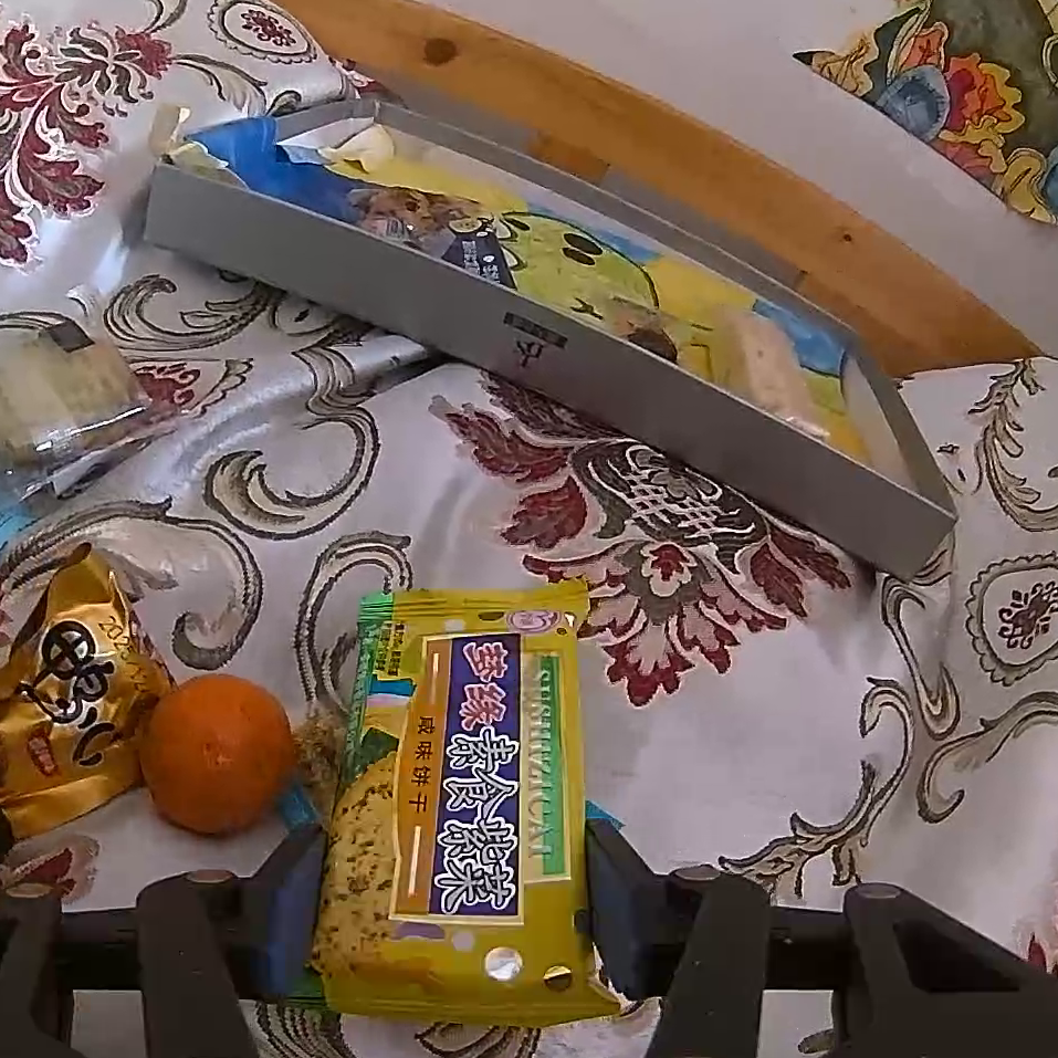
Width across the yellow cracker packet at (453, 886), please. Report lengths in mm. 45 millimeters.
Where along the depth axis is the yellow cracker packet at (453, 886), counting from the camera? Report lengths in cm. 13.3 centimeters.
